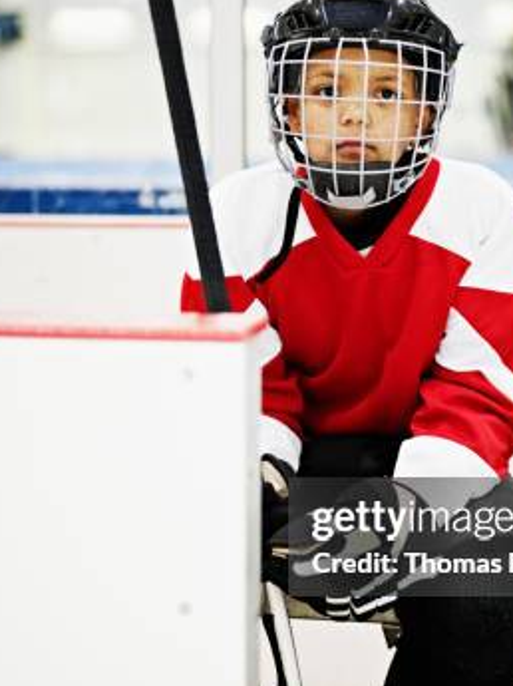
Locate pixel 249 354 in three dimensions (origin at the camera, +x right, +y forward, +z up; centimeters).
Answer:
(-1, 142, -1)

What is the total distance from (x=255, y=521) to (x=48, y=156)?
86.7 inches

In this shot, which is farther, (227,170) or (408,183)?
(227,170)

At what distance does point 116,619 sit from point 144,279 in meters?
1.58

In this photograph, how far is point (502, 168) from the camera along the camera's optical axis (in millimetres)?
3324

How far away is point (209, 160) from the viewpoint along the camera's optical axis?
3130 millimetres

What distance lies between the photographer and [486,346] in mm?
1875

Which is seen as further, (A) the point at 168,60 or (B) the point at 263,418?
(B) the point at 263,418

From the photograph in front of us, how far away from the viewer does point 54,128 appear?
363 cm

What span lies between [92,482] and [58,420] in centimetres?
6

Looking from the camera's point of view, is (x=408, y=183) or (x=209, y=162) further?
(x=209, y=162)

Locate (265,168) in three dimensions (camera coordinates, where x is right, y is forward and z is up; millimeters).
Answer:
(11, 1982, 212)

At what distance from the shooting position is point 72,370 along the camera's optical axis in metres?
1.45

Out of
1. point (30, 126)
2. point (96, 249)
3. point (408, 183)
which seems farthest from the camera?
point (30, 126)

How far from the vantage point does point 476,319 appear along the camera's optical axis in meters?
1.88

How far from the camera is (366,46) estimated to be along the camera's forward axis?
5.84 feet

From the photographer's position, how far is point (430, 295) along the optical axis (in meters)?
1.88

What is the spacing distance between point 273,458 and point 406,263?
0.28m

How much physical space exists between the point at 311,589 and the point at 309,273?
14.7 inches

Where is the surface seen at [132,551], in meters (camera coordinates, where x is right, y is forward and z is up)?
(-0.11, 1.46, -0.19)

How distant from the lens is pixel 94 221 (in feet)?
9.94

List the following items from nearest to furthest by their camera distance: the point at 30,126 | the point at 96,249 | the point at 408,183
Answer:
the point at 408,183
the point at 96,249
the point at 30,126

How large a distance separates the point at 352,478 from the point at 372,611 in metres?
0.18
